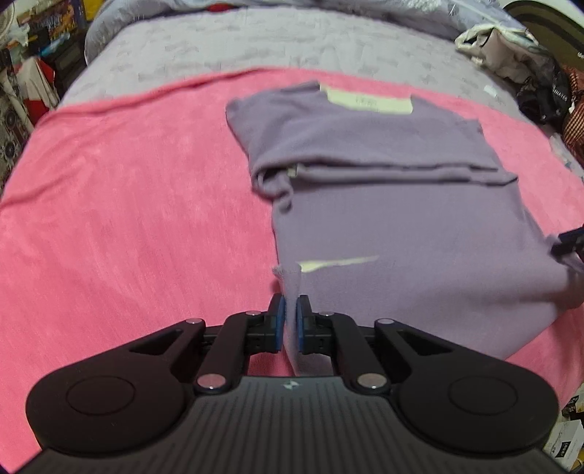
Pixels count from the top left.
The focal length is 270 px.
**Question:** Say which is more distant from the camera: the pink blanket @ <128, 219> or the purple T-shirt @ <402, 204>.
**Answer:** The purple T-shirt

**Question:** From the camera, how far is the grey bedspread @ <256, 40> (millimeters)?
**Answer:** 448 millimeters

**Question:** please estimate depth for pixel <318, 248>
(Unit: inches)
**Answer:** 8.4 inches

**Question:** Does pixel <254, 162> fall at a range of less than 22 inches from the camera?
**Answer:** Yes

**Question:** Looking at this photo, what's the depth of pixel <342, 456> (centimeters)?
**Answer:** 3.8 centimeters

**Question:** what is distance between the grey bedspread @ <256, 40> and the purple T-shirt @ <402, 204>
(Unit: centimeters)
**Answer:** 45.9 centimeters

